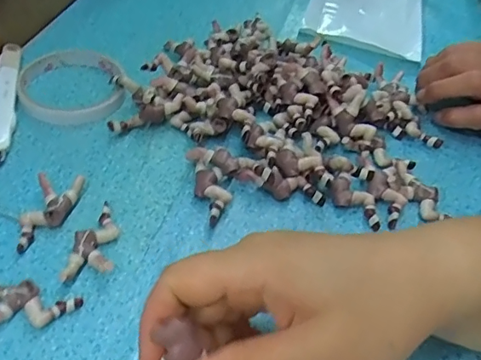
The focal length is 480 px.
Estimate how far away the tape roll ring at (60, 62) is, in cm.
38.7
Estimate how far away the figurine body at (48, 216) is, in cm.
29.5
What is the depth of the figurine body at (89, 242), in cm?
28.4
